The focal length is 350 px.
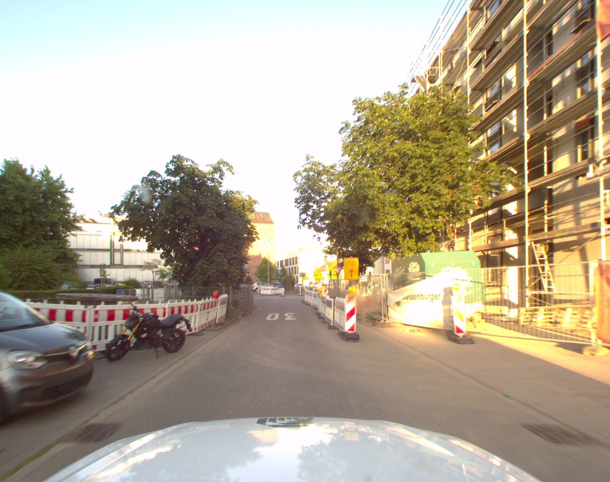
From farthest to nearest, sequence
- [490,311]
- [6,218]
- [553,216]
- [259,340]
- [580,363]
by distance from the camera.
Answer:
1. [6,218]
2. [490,311]
3. [553,216]
4. [259,340]
5. [580,363]

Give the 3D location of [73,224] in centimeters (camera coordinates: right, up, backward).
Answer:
(-2044, 139, -2947)

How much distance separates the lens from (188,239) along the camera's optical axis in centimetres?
1706

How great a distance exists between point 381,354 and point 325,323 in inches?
249

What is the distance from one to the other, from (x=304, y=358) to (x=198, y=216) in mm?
11004

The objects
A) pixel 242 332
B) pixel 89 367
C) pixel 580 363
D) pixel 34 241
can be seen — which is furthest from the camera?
pixel 34 241

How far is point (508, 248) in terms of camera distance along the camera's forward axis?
17.3m

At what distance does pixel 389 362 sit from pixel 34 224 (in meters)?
29.5

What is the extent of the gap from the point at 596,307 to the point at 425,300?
439 cm

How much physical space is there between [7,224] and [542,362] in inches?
1259

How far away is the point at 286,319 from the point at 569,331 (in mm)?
10188

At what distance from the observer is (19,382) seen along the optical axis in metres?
3.32

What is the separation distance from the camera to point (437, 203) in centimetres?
1415

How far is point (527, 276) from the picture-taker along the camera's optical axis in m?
13.8

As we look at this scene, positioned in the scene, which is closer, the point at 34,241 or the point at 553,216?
the point at 553,216

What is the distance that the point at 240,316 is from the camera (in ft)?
55.8

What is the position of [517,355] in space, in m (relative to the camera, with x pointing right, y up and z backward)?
(4.52, -2.44, -7.52)

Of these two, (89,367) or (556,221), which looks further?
(556,221)

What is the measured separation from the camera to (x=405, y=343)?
30.5 ft

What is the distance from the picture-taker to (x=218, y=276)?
616 inches

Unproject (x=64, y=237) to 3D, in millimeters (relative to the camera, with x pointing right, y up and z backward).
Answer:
(-20221, 337, -27890)

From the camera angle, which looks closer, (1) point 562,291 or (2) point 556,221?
(1) point 562,291

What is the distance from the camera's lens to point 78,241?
248 ft
